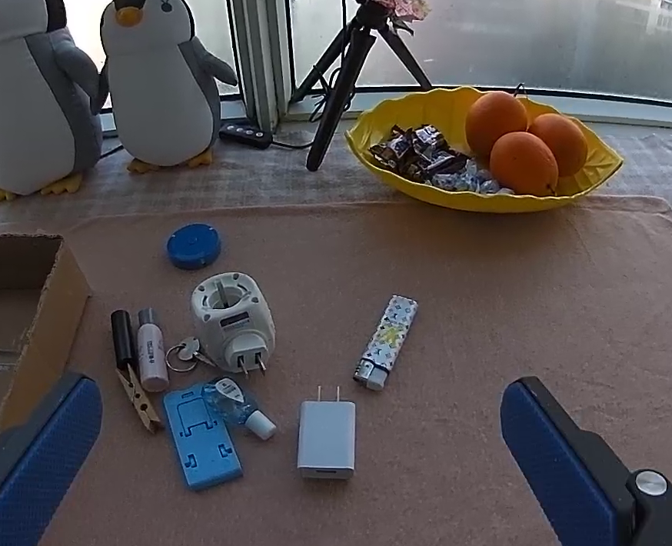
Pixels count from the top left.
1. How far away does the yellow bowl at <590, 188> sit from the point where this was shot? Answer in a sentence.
Along the camera's viewing axis, the yellow bowl at <590, 188> is 432mm out.
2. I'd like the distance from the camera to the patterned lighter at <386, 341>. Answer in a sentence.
Measured from the camera, the patterned lighter at <386, 341> is 344mm away.
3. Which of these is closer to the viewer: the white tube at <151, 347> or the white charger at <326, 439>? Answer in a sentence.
Of the white tube at <151, 347> and the white charger at <326, 439>, the shallower in depth is the white charger.
